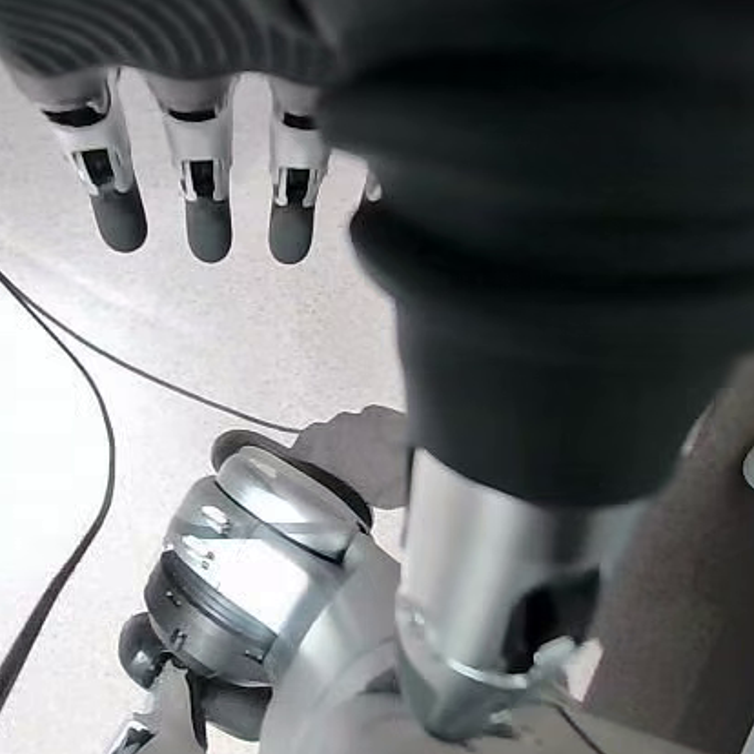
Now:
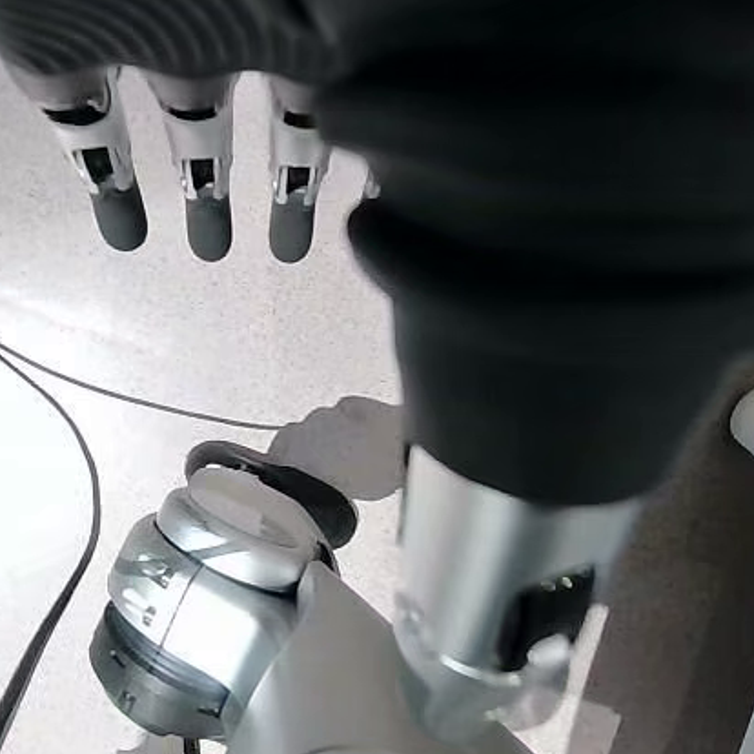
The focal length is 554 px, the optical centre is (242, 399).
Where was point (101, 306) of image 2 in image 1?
[147, 290]
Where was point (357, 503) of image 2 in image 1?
[374, 508]
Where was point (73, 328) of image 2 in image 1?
[119, 308]
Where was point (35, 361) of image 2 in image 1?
[79, 335]
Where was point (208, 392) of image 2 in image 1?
[241, 383]
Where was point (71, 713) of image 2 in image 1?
[76, 681]
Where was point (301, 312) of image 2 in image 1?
[338, 316]
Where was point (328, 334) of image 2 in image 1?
[362, 340]
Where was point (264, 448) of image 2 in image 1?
[290, 444]
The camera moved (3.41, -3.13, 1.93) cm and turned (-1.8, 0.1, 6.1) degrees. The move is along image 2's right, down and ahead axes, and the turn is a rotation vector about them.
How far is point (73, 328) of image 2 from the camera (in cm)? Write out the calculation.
In image 1: (119, 308)
Lens distortion: small
Without the rotation = (119, 308) rotated by (1.8, -0.1, -6.1) degrees = (107, 304)
Parallax in x = 107 − 73 = 34 px
Pixels from centre = 107 − 242 = -135 px
Depth = (focal length × move right − pixels from centre × move ahead) ÷ parallax = (554 × 3.41 − (-135) × 1.93) ÷ 34 = (1889.14 − (-260.55)) ÷ 34 = 2149.69 ÷ 34 = 63.2 cm
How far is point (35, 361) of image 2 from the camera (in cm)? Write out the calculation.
In image 1: (79, 335)
Lens distortion: small
Without the rotation = (79, 335) rotated by (1.8, -0.1, -6.1) degrees = (71, 335)
Parallax in x = 71 − 35 = 36 px
Pixels from centre = 71 − 242 = -171 px
Depth = (focal length × move right − pixels from centre × move ahead) ÷ parallax = (554 × 3.41 − (-171) × 1.93) ÷ 36 = (1889.14 − (-330.03)) ÷ 36 = 2219.17 ÷ 36 = 61.6 cm
